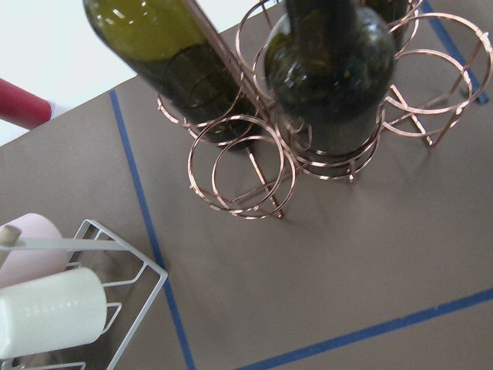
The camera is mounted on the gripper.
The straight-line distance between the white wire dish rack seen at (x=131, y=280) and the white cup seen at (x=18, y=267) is 12.8 centimeters.
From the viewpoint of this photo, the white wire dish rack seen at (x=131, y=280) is 41.6 centimeters away.
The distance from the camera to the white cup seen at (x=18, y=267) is 31.4 centimeters.
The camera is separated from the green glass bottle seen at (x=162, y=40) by 24.9 centimeters.
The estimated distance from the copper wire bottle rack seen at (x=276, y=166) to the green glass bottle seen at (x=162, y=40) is 19.2 centimeters.
